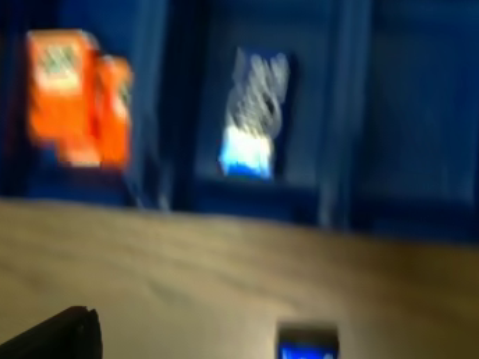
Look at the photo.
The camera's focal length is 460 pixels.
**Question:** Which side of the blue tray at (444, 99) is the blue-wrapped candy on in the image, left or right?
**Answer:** Left.

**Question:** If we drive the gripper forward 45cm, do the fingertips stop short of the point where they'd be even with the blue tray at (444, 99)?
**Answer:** No.

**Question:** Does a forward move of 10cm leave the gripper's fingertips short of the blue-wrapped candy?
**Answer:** Yes.

